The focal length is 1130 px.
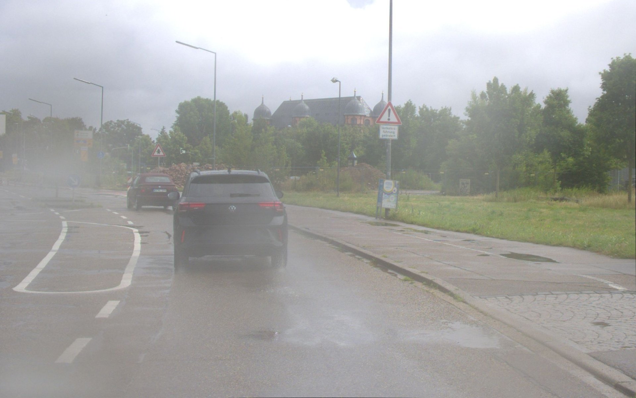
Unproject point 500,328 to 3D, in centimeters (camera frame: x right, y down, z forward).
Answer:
(181, 129, 1113)

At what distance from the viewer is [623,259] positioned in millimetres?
18187

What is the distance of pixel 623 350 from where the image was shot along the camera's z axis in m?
9.54

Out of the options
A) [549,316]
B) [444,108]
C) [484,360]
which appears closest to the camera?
[484,360]

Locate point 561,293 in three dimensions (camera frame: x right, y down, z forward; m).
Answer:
(2.92, 1.16, 13.50)

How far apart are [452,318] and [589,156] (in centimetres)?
6407

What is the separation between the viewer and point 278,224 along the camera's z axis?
54.8 ft

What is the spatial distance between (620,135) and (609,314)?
4120 centimetres

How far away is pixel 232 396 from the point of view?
7.65 m

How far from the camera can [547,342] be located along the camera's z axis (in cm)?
1010

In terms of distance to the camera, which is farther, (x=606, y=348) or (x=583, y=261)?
(x=583, y=261)

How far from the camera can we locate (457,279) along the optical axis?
49.2 ft

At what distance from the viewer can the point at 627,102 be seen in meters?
51.1

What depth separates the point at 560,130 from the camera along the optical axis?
7278 cm

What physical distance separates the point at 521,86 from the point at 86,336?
183 ft

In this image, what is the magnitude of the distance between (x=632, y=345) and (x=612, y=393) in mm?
2224

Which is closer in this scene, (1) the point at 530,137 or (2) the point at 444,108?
(2) the point at 444,108

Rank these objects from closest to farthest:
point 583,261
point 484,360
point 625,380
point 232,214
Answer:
1. point 625,380
2. point 484,360
3. point 232,214
4. point 583,261

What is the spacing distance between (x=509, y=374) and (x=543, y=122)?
56868mm

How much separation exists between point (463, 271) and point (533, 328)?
4.87 metres

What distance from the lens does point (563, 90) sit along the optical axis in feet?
243

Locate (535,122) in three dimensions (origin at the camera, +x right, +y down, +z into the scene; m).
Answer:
(12.36, -4.04, 63.83)
